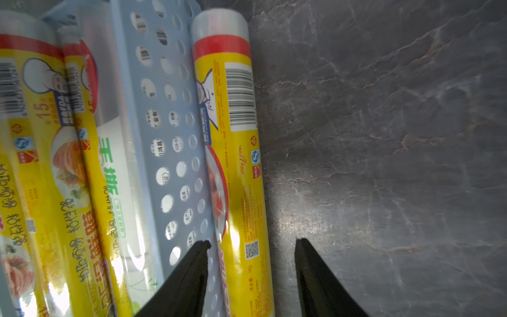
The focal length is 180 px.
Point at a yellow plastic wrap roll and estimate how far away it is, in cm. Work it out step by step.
Pixel: (235, 164)
Opposite edges: (208, 166), (261, 161)
Apparent size = √((261 − 208)² + (166 − 161)²) = 53 px
Actual size ≈ 3.7 cm
Distance from the camera = focal length × actual size / apparent size = 180 × 3.7 / 53 = 12.6 cm
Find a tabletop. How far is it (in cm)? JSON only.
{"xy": [384, 137], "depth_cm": 11.8}
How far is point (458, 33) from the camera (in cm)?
10.0
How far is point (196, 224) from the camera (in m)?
0.118
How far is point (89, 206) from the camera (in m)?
0.169
